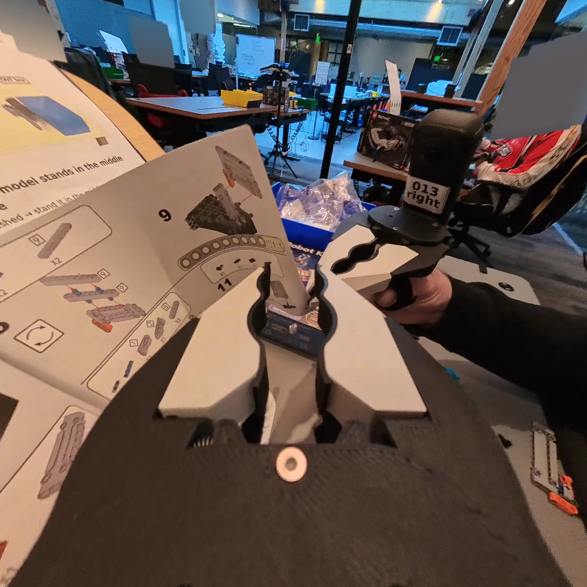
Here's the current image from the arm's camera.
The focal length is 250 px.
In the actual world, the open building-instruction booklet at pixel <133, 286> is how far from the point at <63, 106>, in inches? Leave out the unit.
5.1
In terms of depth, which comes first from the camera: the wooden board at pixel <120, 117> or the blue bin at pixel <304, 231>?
wooden board
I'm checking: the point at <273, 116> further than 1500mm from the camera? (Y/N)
Y
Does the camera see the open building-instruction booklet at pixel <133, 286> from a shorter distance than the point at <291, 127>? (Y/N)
Y
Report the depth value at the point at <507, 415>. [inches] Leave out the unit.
14.0
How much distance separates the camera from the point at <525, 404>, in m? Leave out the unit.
0.375
